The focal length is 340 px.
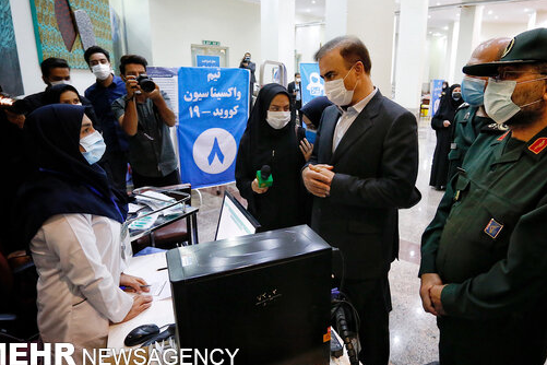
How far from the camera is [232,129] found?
13.4 feet

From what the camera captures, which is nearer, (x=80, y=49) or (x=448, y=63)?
(x=80, y=49)

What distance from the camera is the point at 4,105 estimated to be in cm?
220

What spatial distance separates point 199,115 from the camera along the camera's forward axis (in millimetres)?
3861

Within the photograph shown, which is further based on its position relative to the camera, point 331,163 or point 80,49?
point 80,49

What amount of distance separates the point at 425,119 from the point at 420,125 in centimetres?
301

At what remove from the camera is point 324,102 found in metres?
2.36

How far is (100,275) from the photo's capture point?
46.5 inches

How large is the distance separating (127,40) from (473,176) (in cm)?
1289

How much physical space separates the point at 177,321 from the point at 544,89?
1.16 metres

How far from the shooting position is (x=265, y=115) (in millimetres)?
1960

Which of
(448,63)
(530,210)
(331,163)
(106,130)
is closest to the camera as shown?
(530,210)

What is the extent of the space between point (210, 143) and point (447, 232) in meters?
3.19

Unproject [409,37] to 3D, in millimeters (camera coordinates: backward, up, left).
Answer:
(-7501, 3238, -3063)

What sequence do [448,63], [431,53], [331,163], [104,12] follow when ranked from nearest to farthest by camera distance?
1. [331,163]
2. [104,12]
3. [448,63]
4. [431,53]

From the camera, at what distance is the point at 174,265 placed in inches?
30.3

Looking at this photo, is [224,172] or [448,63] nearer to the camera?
[224,172]

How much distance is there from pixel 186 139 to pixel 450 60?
16020mm

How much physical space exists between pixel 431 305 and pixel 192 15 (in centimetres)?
1286

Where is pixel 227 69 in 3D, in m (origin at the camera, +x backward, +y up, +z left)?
(-3.94, 1.29, 0.52)

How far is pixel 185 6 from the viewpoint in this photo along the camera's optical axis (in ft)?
38.4

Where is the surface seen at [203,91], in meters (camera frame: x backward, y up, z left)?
(-3.81, 1.00, 0.76)

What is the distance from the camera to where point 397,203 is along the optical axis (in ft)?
4.34
